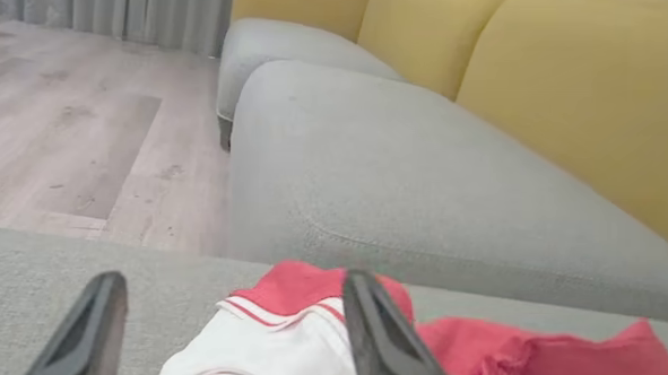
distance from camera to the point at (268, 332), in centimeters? 27.7 cm.
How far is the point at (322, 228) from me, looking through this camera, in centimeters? 59.9 cm.
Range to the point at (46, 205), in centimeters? 115.0 cm.
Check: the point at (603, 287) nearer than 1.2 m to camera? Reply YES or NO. YES.
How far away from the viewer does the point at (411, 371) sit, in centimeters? 8.0 cm.
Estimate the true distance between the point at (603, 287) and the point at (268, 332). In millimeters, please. 496 mm.
